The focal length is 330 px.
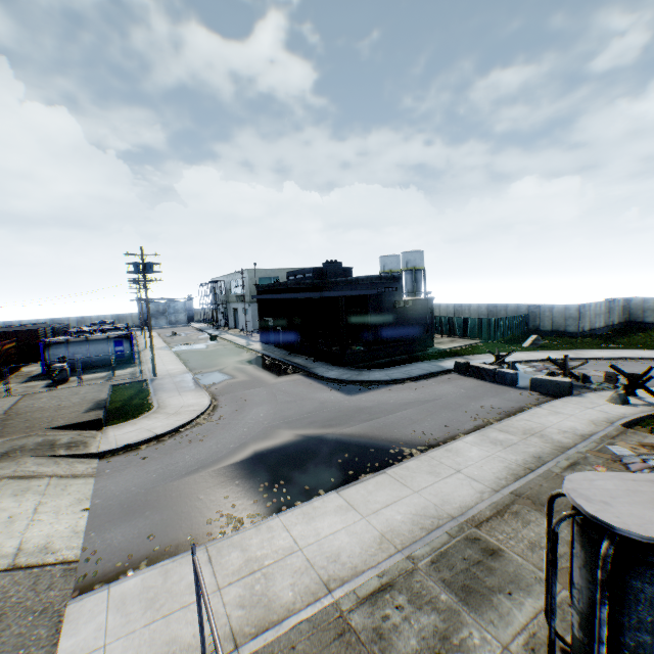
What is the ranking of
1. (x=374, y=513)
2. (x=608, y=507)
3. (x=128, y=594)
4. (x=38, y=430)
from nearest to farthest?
1. (x=608, y=507)
2. (x=128, y=594)
3. (x=374, y=513)
4. (x=38, y=430)

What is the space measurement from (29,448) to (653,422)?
24.6m

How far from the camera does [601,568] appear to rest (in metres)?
3.88

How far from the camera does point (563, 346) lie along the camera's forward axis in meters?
29.1

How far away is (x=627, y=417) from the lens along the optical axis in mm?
13852

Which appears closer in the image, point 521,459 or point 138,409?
point 521,459

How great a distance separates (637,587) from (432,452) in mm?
7907

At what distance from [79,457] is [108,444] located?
1164mm

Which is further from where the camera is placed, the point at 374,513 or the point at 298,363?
the point at 298,363

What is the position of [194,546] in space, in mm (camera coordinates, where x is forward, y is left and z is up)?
(4934, 1997, -3307)

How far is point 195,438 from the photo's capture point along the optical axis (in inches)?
564

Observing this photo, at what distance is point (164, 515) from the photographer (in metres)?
9.34

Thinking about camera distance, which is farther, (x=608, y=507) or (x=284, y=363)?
(x=284, y=363)

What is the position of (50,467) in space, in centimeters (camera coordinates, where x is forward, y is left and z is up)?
(1157, 978, -497)

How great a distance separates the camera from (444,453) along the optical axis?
11648 mm

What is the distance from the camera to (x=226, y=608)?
6.25 metres

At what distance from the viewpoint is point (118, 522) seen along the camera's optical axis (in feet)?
30.0

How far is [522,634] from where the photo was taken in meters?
5.54

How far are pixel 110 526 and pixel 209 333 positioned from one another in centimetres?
4878

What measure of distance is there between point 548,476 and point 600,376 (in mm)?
14874

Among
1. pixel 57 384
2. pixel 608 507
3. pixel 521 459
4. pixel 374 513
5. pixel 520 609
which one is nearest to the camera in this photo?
pixel 608 507

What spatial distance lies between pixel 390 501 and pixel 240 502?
4.42 meters

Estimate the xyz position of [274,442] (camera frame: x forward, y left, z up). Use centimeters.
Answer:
(1356, 218, -481)
